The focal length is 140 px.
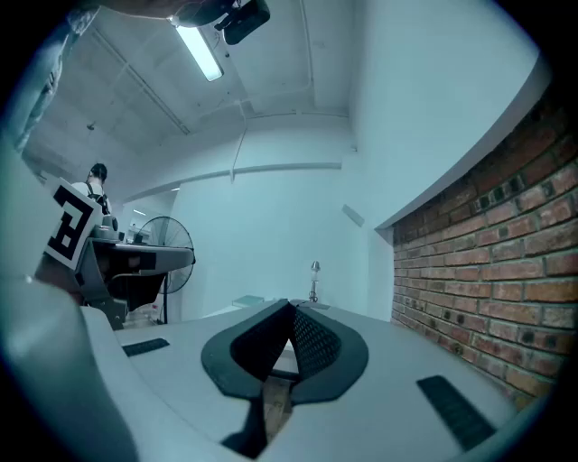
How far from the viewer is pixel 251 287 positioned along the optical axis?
1159 mm

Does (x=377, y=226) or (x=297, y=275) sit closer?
(x=377, y=226)

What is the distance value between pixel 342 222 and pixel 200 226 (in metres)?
1.549

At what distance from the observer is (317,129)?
4.700 feet

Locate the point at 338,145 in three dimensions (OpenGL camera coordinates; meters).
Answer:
(0.543, 0.960, -1.319)

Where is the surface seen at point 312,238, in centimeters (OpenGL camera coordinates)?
(20.6, -5.8, -117.5)

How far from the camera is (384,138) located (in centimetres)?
67.7

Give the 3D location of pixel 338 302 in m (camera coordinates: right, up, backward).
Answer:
(0.397, -0.575, -1.000)

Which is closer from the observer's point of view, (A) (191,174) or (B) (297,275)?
(B) (297,275)

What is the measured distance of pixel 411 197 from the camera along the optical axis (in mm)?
498

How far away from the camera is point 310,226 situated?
3.957 feet

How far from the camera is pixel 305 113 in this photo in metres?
1.524

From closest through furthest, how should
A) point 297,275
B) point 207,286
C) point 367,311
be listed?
point 367,311 → point 297,275 → point 207,286

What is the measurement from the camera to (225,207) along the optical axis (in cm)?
143.3

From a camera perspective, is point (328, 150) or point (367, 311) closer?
point (367, 311)

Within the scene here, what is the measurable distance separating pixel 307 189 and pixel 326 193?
0.620 feet

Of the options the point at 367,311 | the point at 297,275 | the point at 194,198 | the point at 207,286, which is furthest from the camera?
the point at 194,198

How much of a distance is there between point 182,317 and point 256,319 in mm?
1899

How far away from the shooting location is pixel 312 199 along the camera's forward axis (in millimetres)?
1269

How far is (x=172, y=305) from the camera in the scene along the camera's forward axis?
4.110 feet

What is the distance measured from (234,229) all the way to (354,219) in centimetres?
115.2

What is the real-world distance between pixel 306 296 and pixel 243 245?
0.741 meters

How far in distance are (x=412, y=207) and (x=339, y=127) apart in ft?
4.725
